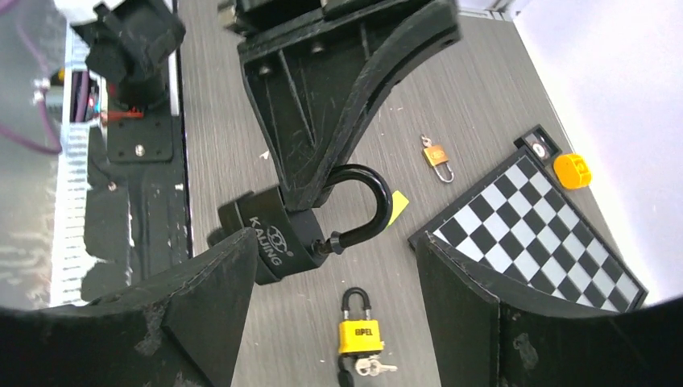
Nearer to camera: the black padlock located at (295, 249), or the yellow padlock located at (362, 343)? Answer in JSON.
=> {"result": "black padlock"}
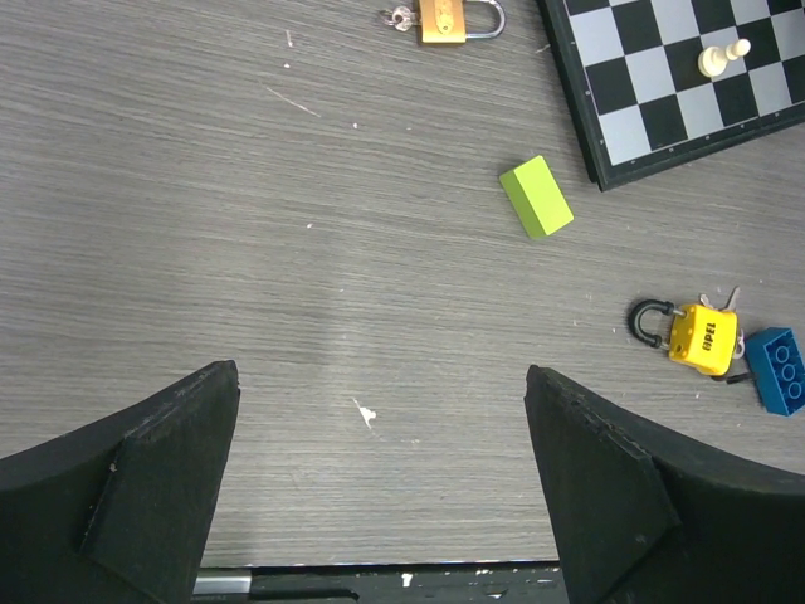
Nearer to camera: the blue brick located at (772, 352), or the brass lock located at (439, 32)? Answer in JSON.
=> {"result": "brass lock"}
